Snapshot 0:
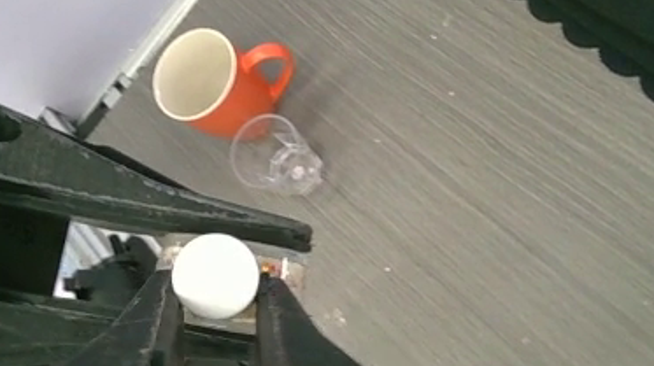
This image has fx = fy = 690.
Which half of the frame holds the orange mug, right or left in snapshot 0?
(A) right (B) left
(B) left
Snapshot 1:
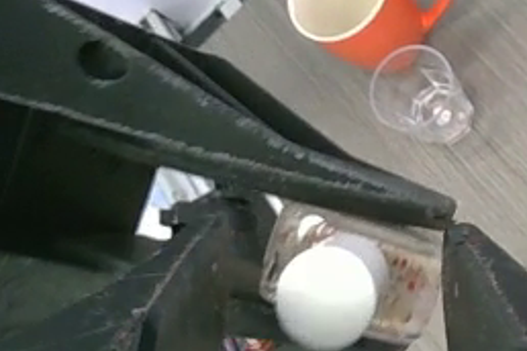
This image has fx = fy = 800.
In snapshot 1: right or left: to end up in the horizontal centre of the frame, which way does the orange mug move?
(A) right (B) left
(B) left
